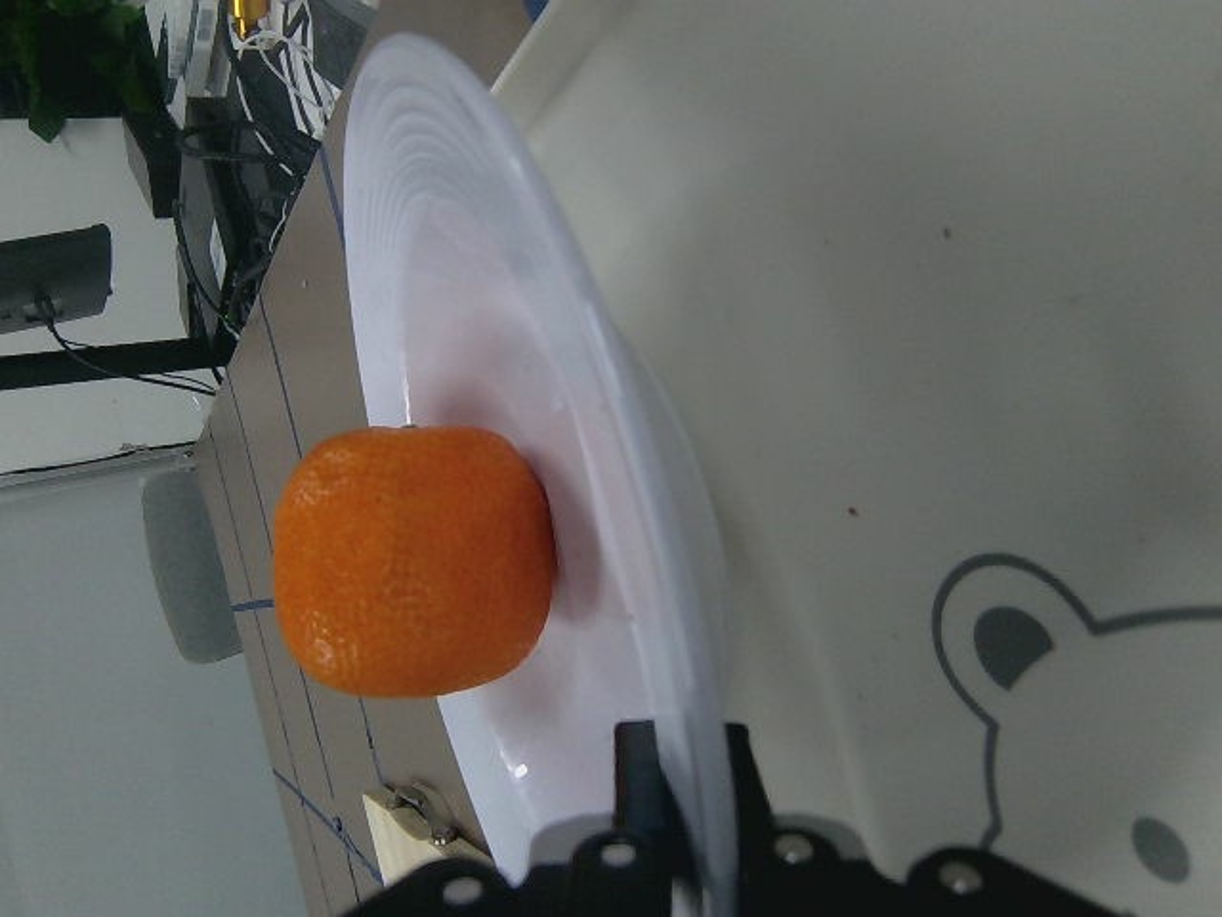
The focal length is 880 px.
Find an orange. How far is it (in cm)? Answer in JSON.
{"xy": [413, 562], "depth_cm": 17.5}
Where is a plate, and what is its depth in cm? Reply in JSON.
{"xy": [482, 325], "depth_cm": 22.1}
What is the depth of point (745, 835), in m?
0.120
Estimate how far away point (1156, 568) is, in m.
0.132
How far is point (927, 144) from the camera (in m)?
0.151
